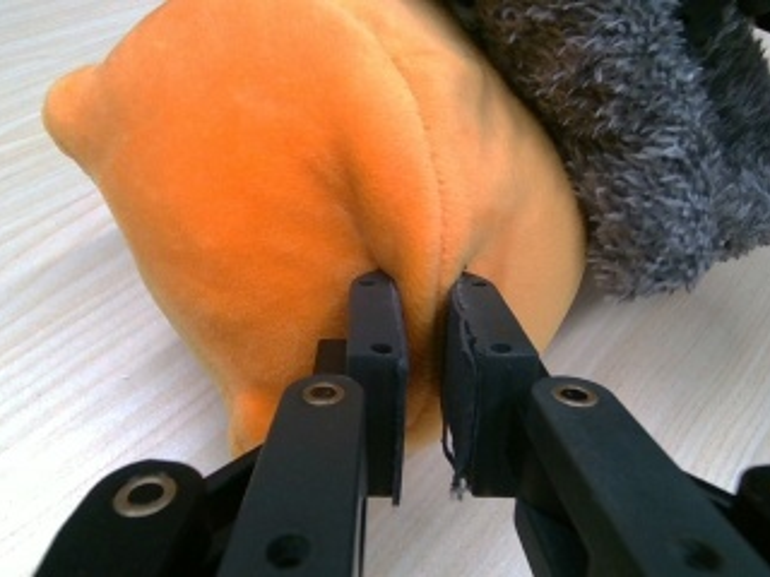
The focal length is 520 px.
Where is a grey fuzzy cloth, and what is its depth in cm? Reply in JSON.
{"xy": [650, 90], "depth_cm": 11.7}
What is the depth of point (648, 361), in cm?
18.2
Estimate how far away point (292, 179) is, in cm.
9.7
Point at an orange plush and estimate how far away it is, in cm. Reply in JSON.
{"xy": [304, 138], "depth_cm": 9.5}
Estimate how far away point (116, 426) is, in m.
0.154
